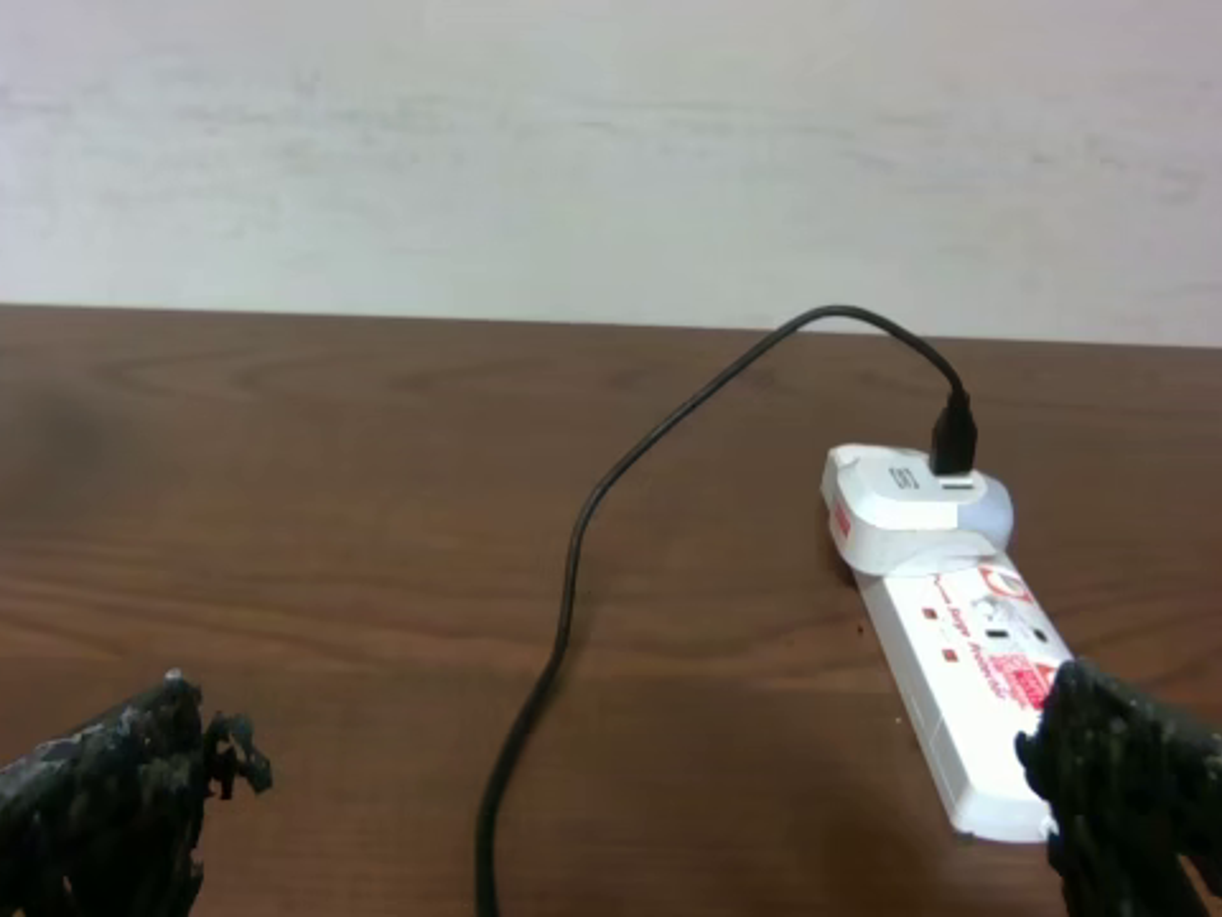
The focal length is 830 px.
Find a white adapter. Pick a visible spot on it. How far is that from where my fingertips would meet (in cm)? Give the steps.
Where the fingertips would meet: pixel (601, 757), depth ≈ 9.5 cm
White adapter: pixel (976, 650), depth ≈ 30.8 cm
Forward = object depth − fingertip depth = 30.8 − 9.5 = 21.3 cm
Right of the fingertips ≈ 14.0 cm
Down from the fingertips ≈ 3.9 cm
Total distance = √(forward² + right² + down²) = √(21.3² + 14.0² + 3.9²) = 25.8 cm
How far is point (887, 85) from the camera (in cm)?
53.4
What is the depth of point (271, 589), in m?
0.37
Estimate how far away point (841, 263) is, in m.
0.60
